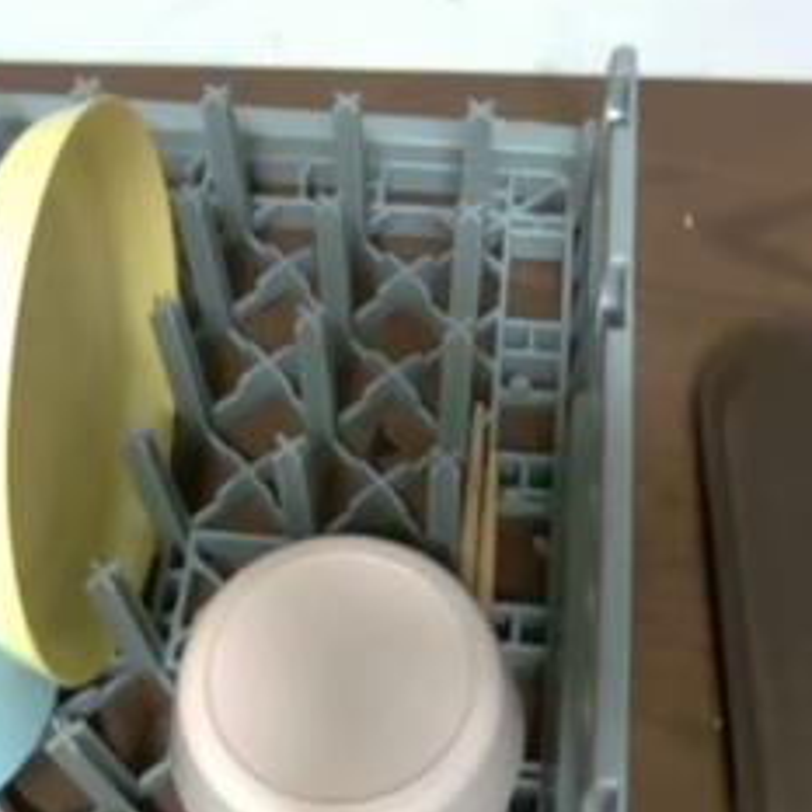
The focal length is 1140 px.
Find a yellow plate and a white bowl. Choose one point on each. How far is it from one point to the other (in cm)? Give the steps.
Yellow plate: pixel (74, 350), depth ≈ 36.4 cm
White bowl: pixel (346, 723), depth ≈ 33.8 cm
Difference across the image ≈ 14.6 cm
Depth difference = 36.4 - 33.8 = 2.6 cm
Total distance = sqrt(difference across the image^2 + depth difference^2) = sqrt(14.6^2 + 2.6^2) = 14.8 cm
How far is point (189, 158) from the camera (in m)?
0.532
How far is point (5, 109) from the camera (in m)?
0.535
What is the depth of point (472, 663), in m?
0.345
